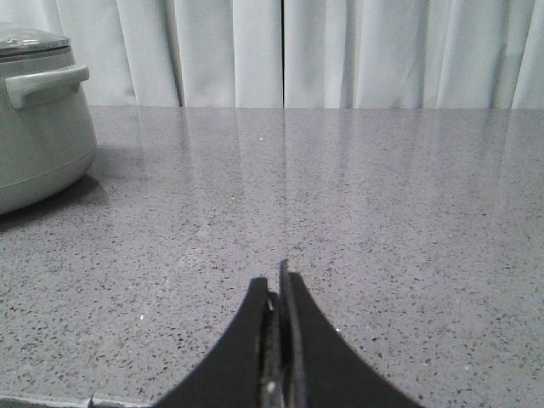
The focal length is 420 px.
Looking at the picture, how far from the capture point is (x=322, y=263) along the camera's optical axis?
302mm

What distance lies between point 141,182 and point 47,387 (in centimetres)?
27.2

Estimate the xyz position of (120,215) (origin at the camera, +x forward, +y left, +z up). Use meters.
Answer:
(0.383, 0.136, -0.019)

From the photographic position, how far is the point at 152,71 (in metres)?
0.781

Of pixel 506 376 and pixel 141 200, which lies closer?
pixel 506 376

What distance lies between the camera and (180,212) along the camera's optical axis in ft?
1.259

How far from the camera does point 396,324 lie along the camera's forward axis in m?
0.243

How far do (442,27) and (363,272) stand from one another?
1.800ft

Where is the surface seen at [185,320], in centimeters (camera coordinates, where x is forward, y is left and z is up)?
(25.1, 5.0, -7.6)

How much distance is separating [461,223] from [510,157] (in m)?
0.201

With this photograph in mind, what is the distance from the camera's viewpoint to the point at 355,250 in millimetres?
318

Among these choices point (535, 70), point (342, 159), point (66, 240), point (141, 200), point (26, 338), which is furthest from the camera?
point (535, 70)

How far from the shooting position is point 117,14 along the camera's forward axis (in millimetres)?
748

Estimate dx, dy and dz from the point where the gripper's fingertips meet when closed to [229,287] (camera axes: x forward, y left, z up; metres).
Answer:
(0.162, 0.030, -0.030)

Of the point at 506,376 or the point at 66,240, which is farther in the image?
the point at 66,240

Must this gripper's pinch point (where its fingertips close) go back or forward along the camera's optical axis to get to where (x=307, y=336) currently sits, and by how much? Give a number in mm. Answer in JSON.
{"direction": "back", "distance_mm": 35}

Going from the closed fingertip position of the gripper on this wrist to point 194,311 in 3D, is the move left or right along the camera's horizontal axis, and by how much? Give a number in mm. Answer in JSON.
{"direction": "left", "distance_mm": 49}

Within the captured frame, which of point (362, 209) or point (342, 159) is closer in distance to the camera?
point (362, 209)

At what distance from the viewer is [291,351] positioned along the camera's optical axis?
3.15 inches

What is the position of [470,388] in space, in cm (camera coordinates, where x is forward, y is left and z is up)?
(20.2, -9.6, -9.3)

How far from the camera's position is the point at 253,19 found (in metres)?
0.716

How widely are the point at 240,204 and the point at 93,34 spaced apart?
560 mm

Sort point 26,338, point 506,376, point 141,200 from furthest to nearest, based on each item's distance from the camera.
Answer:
point 141,200 > point 26,338 > point 506,376

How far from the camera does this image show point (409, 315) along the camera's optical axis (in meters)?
0.249

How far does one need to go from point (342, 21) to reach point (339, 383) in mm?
715

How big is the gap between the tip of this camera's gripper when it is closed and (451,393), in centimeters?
13.3

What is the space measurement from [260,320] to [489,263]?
0.261m
